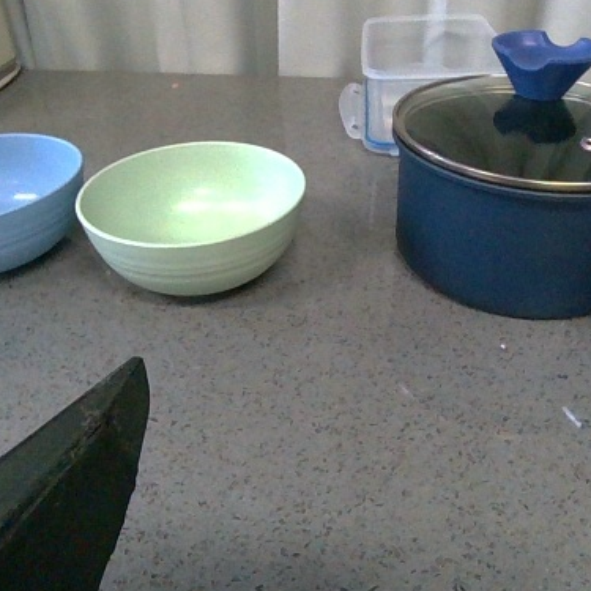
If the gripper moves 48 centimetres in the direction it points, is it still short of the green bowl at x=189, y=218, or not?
no
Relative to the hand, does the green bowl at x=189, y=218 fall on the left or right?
left
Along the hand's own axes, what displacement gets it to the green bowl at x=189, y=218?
11.2 centimetres to the left, then 13.3 centimetres down, then 29.7 centimetres forward
